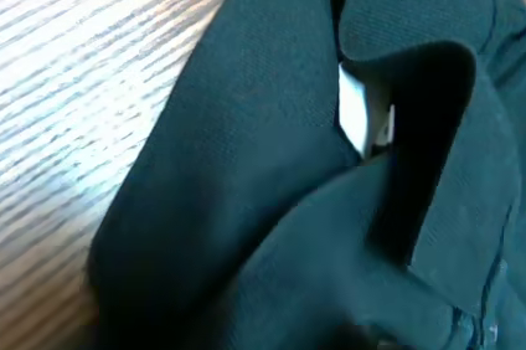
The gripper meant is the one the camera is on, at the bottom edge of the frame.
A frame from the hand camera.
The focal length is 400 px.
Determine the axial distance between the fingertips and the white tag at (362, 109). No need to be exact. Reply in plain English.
Along the tool axis, the white tag at (362, 109) sits beyond the tool tip by 5 centimetres.
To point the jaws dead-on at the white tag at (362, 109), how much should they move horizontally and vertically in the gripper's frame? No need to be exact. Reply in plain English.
In the end effector's frame, pointing the fingers straight at the white tag at (362, 109) calls for a shift of 4 centimetres right and 4 centimetres up.
